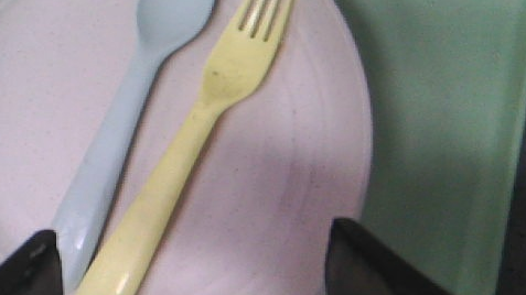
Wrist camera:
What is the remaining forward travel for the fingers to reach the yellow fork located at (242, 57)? 12.1 cm.
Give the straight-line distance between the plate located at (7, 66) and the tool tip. 16.3 cm.
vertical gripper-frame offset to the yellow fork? 1.5 cm up.
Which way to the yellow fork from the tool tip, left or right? Right.
